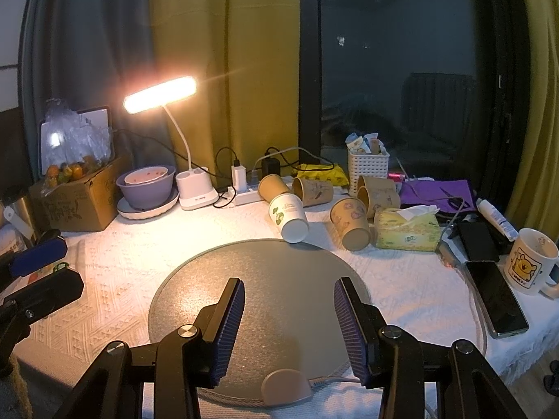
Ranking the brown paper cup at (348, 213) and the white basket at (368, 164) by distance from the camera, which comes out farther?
white basket
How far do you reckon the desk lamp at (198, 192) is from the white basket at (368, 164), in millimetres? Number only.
446
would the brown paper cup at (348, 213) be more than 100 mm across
No
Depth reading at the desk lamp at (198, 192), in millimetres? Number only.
636
